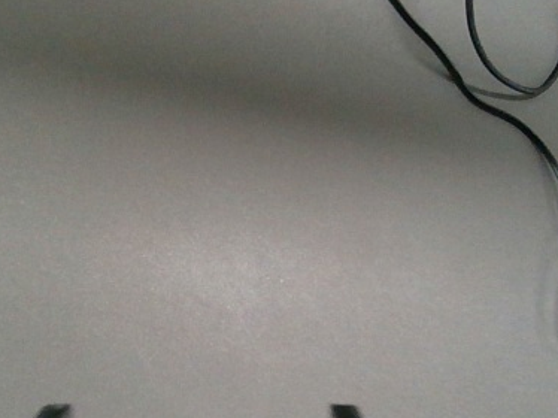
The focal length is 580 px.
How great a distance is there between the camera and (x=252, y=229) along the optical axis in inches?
13.01

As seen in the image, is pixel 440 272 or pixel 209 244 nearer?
pixel 209 244

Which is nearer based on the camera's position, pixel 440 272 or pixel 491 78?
pixel 440 272

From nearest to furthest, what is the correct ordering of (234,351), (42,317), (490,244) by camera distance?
(42,317) < (234,351) < (490,244)

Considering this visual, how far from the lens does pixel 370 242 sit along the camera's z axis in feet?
1.15

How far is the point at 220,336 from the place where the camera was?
30.6 cm

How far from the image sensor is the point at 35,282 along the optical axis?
0.938 feet

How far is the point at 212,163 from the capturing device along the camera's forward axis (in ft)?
1.10

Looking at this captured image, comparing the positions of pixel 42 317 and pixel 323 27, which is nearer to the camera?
pixel 42 317

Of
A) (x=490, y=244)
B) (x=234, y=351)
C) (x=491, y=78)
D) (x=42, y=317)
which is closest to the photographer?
(x=42, y=317)

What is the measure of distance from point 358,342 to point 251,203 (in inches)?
3.92

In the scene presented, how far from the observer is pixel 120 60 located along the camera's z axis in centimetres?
33.9

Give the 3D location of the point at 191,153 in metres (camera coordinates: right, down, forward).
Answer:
(-0.051, -0.032, 0.334)

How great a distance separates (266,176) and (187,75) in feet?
0.26

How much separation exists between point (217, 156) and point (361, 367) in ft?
0.48

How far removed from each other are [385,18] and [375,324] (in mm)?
210

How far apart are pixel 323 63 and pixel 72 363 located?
238mm

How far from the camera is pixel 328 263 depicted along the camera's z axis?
0.34 m

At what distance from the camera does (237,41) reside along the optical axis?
1.204ft

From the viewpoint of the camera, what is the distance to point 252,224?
0.33m

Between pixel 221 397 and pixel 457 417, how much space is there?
13.7 cm

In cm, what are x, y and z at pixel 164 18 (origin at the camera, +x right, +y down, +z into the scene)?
(-7.1, -11.8, 35.7)

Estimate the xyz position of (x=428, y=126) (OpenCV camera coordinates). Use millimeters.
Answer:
(97, -54, 389)
